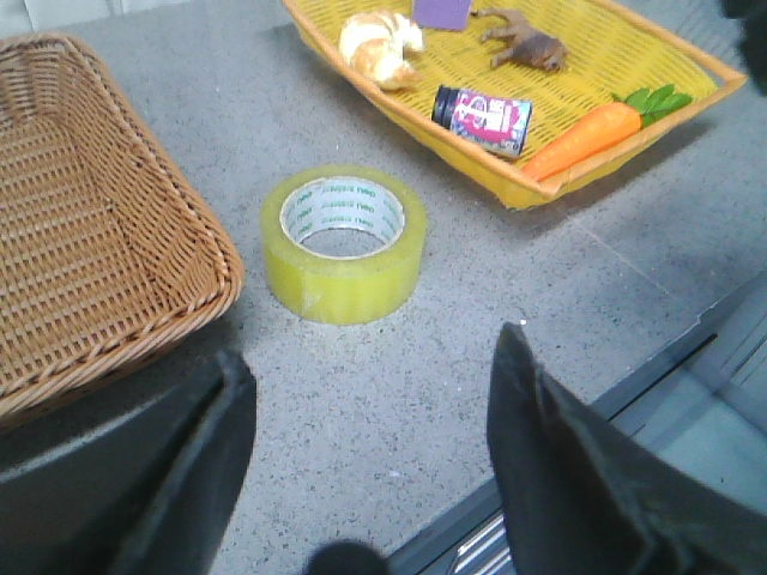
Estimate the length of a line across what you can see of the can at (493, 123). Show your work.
Actual span ≈ 7.7 cm
Endpoints: (433, 109), (526, 131)
Span in pixels = √((526 - 433)² + (131 - 109)²) = 96 px
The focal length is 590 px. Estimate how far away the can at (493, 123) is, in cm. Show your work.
Distance from the camera = focal length · actual span / span in pixels = 590 · 7.7 / 96 = 47.3 cm
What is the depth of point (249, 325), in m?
0.381
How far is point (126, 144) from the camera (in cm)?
40.5
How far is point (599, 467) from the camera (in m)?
0.076
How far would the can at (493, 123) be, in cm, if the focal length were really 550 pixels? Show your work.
Distance from the camera = focal length · actual span / span in pixels = 550 · 7.7 / 96 = 44.1 cm
